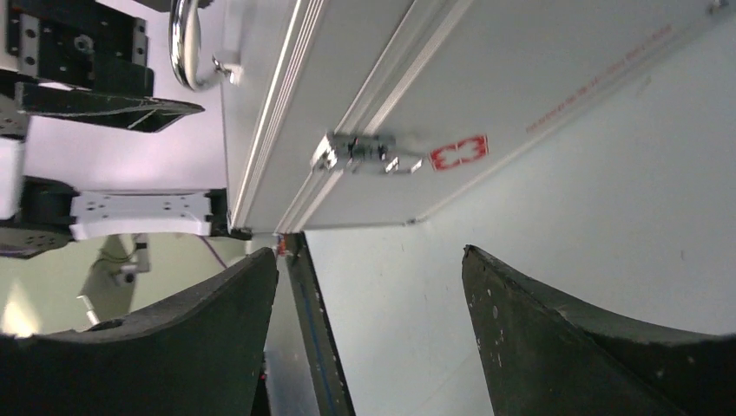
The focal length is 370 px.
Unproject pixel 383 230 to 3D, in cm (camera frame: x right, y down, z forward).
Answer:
(1.3, 2.1, 39.4)

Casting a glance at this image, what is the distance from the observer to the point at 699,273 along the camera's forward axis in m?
0.151

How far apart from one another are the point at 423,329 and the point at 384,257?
9.1 centimetres

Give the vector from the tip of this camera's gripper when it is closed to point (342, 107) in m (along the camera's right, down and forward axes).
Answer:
(-0.012, -0.061, 0.008)

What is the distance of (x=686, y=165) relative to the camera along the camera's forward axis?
6.10 inches

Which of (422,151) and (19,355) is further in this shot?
(422,151)

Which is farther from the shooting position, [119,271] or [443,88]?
[119,271]

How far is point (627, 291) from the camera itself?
177mm

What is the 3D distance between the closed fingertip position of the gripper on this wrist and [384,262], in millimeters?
251

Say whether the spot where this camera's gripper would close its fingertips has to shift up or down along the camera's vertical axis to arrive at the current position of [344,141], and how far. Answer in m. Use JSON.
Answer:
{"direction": "up", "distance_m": 0.049}

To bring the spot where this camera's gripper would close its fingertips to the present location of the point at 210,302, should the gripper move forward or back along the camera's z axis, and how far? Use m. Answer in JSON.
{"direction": "back", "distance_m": 0.062}

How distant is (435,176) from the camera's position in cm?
24.3

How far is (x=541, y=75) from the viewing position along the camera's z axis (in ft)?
0.542

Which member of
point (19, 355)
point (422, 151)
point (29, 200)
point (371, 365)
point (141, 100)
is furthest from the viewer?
point (29, 200)

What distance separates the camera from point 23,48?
27.6 cm

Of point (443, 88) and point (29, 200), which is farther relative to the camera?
point (29, 200)

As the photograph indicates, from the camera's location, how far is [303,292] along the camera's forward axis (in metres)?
0.655

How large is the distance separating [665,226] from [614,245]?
0.078ft

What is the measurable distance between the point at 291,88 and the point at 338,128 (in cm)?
3.4

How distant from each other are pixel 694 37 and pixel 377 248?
306mm

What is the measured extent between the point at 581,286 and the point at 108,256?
45.33 inches

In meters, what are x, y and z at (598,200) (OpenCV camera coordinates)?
(0.116, -0.005, 0.189)

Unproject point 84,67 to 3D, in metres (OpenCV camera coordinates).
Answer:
(-0.243, -0.121, 0.314)

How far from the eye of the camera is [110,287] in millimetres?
953

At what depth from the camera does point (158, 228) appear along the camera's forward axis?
2.045 feet

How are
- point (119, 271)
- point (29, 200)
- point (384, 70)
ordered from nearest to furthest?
point (384, 70), point (29, 200), point (119, 271)

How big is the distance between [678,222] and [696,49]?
0.233ft
